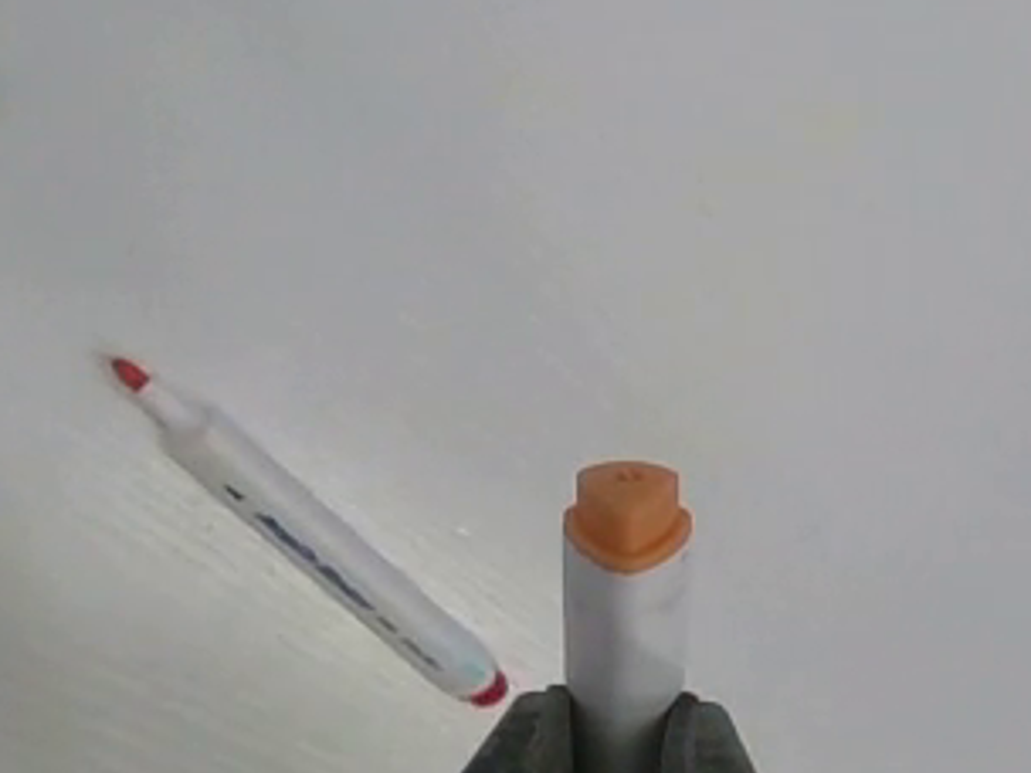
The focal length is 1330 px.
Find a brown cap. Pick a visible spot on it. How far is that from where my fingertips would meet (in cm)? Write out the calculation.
Where the fingertips would meet: at (625, 726), depth ≈ 14.9 cm
Brown cap: at (625, 520), depth ≈ 12.8 cm
Forward = object depth − fingertip depth = 12.8 − 14.9 = -2.1 cm
Right of the fingertips ≈ 0.1 cm
Down from the fingertips ≈ -2.2 cm
Total distance = √(forward² + right² + down²) = √((-2.1)² + 0.1² + (-2.2)²) = 3.0 cm
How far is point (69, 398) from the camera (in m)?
0.25
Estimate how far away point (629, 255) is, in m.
0.32
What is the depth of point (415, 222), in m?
0.29
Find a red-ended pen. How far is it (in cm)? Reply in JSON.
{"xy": [205, 442], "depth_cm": 26.2}
